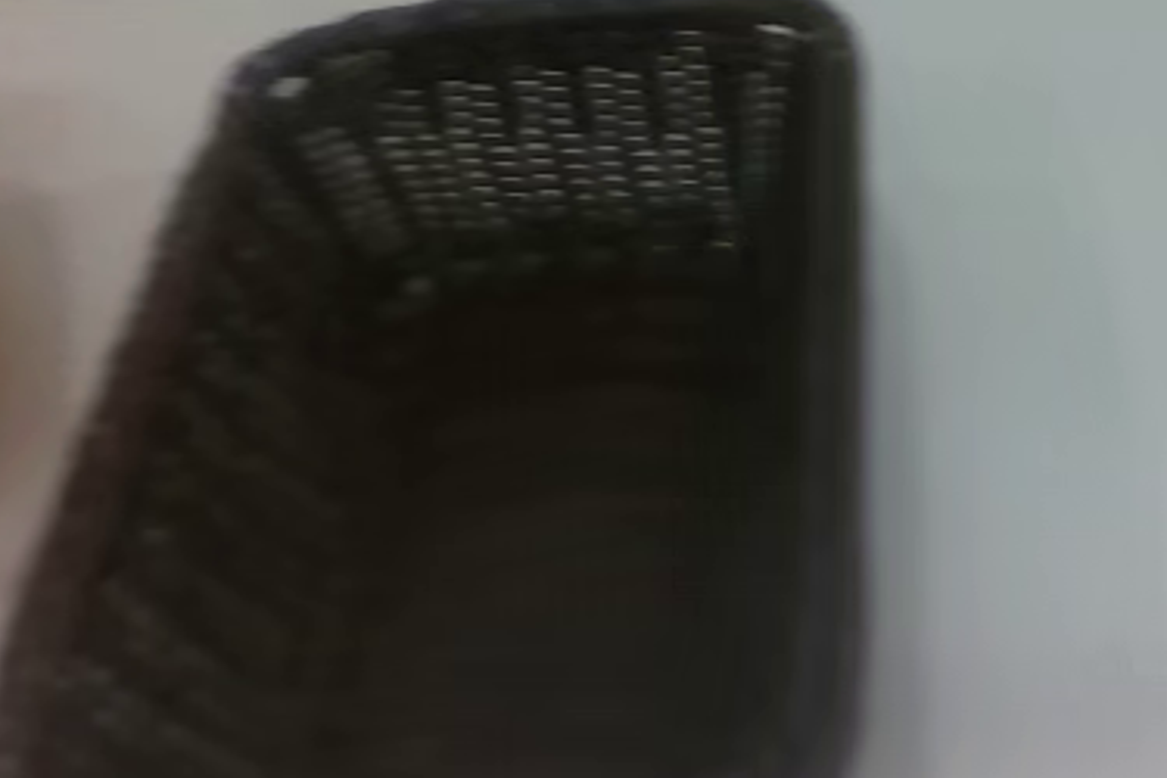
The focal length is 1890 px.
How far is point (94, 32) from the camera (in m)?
0.766
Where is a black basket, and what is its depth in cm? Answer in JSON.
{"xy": [440, 599], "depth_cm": 54.5}
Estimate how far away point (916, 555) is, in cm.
54.9
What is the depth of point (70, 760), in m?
0.432
